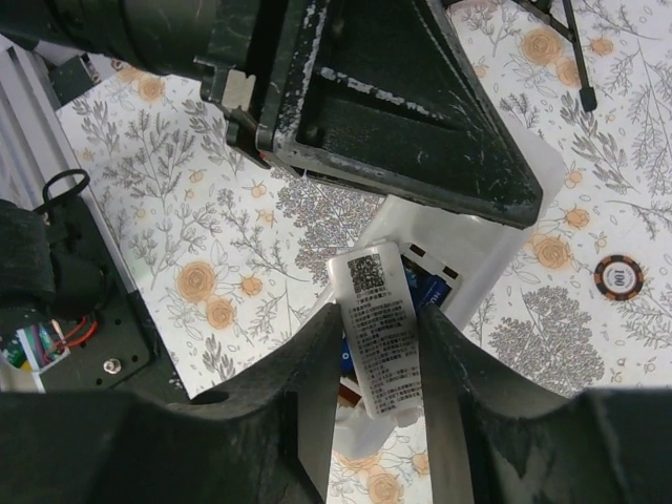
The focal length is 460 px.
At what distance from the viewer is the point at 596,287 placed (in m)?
0.368

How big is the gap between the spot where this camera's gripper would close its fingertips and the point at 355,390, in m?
0.027

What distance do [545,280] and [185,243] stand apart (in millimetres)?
341

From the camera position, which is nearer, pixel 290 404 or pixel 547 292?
pixel 290 404

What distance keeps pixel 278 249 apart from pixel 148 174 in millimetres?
165

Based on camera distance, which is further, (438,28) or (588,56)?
(588,56)

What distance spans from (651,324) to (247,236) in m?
0.369

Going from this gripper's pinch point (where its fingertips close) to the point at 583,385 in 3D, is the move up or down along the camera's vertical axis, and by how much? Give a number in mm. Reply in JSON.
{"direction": "down", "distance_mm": 92}

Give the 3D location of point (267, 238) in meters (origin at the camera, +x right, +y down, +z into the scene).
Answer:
(-0.064, -0.012, 0.444)

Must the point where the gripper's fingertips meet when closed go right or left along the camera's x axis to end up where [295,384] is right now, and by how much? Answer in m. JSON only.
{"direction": "left", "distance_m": 0.022}

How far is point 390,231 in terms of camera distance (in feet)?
0.501

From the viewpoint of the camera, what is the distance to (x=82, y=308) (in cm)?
43.7

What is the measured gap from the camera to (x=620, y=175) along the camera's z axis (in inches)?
15.04

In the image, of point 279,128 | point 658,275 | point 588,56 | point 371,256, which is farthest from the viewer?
point 588,56

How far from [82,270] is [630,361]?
484mm

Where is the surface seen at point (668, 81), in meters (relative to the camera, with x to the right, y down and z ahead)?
(0.307, -0.158, 0.389)

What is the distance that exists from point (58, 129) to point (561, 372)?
1.854ft

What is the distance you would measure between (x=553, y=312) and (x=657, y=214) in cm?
12.7

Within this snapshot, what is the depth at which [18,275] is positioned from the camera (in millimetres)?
349

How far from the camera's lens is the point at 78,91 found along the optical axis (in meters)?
0.542

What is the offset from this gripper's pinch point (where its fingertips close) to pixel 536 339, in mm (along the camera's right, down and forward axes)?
(156, 55, 223)

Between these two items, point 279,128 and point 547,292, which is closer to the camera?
point 279,128

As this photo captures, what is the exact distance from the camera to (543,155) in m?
0.156

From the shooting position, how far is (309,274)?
428 millimetres

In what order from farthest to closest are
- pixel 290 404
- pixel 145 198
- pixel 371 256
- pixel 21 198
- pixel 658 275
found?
pixel 21 198
pixel 145 198
pixel 658 275
pixel 371 256
pixel 290 404

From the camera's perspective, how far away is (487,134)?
0.439 ft

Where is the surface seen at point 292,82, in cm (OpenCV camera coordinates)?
(-1.1, -4.3, 11.8)
